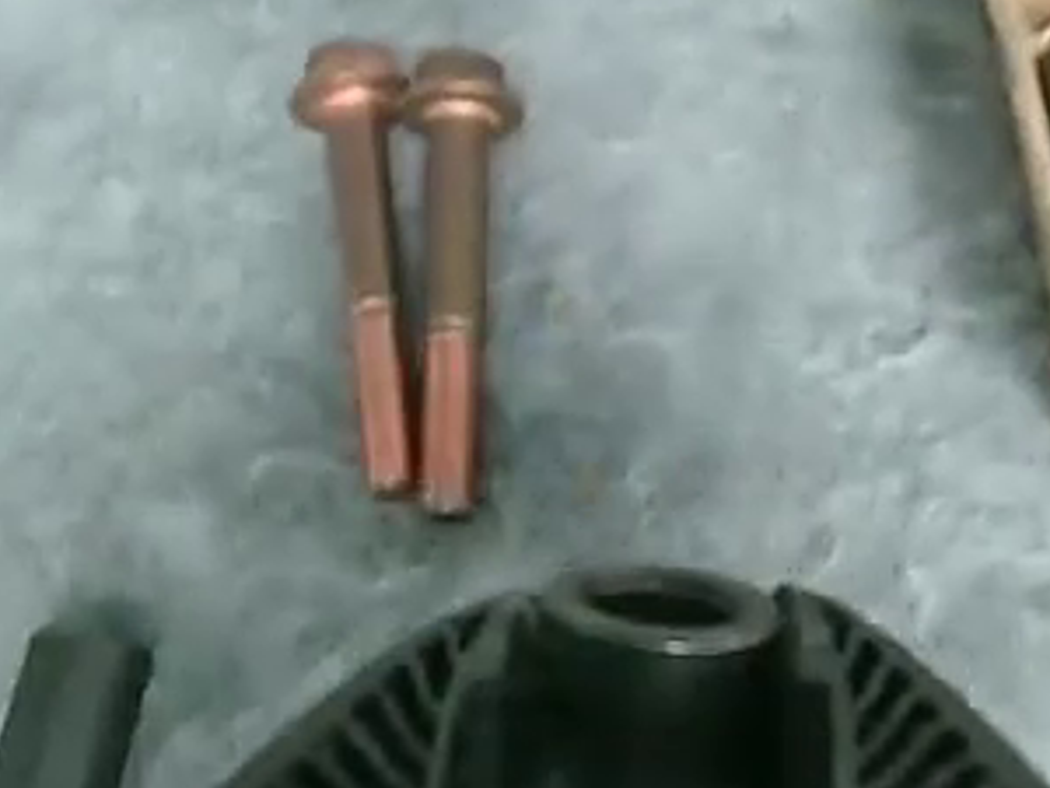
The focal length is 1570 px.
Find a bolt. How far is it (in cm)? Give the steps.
Position in the image: (460, 106)
Opposite edges: (463, 50), (463, 513)
Span in pixels = 513 - 50 = 463 px
Real span ~ 7.7 cm
Depth = focal length * real span / span in pixels = 1570 * 7.7 / 463 = 26.1 cm
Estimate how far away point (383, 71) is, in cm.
25.5
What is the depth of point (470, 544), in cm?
24.3
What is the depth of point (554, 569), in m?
0.238
